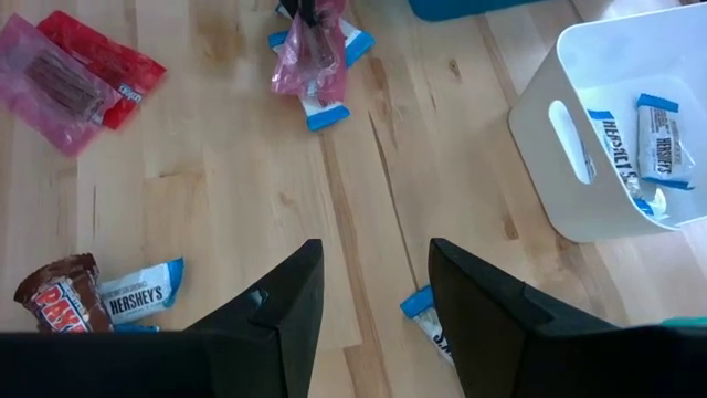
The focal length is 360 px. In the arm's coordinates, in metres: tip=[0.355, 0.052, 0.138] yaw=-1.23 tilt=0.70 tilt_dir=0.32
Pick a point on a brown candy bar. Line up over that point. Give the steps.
Brown candy bar: at (57, 293)
Spot straight below the gripper: (364, 296)
Offset right in the image ~ -0.176 m
Offset up in the image ~ -0.002 m
Image right, in the arm's axes = (cos(yaw), sin(yaw)) = (cos(-1.23), sin(-1.23)) = (0.334, -0.942)
Image up, in the arm's axes = (-sin(yaw), cos(yaw)) = (0.942, 0.334)
Move = offset right * image right + offset up * image up = -0.176 * (0.334, -0.942) + (-0.002) * (0.942, 0.334) = (-0.061, 0.165) m
Target = tip + move = (0.355, 0.052) + (-0.061, 0.165) = (0.294, 0.217) m
Length of the move = sqrt((-0.061)**2 + 0.165**2) = 0.176 m
Already lined up (within 0.02 m)? 0.176 >= 0.02, so no
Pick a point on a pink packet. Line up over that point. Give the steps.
Pink packet: at (55, 94)
Spot straight below the gripper: (364, 296)
Offset right in the image ~ -0.232 m
Offset up in the image ~ 0.145 m
Image right, in the arm's axes = (cos(yaw), sin(yaw)) = (cos(-1.23), sin(-1.23)) = (0.334, -0.942)
Image up, in the arm's axes = (-sin(yaw), cos(yaw)) = (0.942, 0.334)
Move = offset right * image right + offset up * image up = -0.232 * (0.334, -0.942) + 0.145 * (0.942, 0.334) = (0.059, 0.267) m
Target = tip + move = (0.355, 0.052) + (0.059, 0.267) = (0.414, 0.319) m
Length of the move = sqrt(0.059**2 + 0.267**2) = 0.273 m
Already lined up (within 0.02 m)? 0.273 >= 0.02, so no
